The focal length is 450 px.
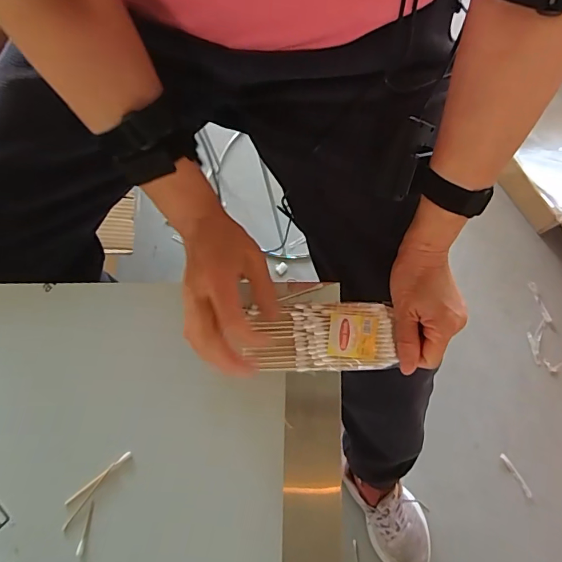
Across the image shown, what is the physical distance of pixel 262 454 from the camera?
0.401m

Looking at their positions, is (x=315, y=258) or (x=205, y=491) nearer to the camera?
(x=205, y=491)

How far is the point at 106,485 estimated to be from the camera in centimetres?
40.6

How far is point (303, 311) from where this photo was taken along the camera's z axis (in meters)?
0.420

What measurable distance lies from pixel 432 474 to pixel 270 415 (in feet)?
1.837

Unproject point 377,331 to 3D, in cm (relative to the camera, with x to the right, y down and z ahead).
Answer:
(9.1, 4.7, 40.5)

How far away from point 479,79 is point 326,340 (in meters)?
0.241

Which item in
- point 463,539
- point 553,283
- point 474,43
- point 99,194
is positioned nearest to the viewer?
point 474,43

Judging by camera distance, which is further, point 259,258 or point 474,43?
point 259,258

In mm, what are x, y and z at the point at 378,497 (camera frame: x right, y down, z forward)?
(158, 345, 694)

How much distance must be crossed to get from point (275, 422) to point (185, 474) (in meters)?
0.093

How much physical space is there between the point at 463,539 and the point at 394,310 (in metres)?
0.598

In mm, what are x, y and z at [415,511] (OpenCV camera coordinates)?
(238, 406, 758)

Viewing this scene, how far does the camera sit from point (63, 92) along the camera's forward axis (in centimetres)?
34.7

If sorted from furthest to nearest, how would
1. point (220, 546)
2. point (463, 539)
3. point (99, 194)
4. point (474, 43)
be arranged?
point (463, 539), point (99, 194), point (220, 546), point (474, 43)

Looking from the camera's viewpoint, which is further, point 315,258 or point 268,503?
point 315,258

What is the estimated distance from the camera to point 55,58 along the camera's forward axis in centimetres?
32.7

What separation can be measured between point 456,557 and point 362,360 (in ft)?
1.935

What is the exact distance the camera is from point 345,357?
1.317 ft

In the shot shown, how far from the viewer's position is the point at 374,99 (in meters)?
0.411

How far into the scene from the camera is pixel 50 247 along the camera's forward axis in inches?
20.12

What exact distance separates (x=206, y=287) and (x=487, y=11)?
0.919 feet

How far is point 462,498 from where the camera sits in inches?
30.94
